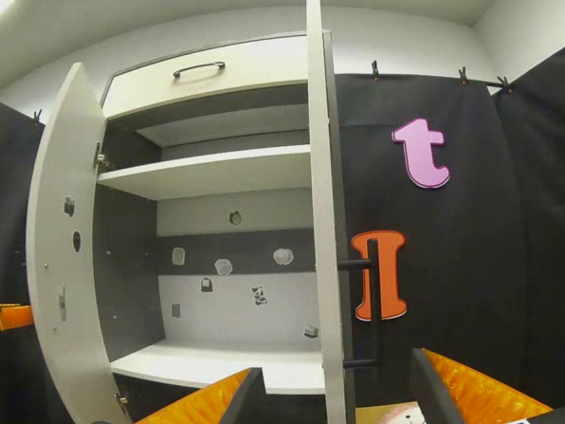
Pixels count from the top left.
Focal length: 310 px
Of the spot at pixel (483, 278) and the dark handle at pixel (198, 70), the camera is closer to the dark handle at pixel (198, 70).
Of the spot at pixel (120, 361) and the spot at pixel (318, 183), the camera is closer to the spot at pixel (318, 183).
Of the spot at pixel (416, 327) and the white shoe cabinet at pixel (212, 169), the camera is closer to the white shoe cabinet at pixel (212, 169).
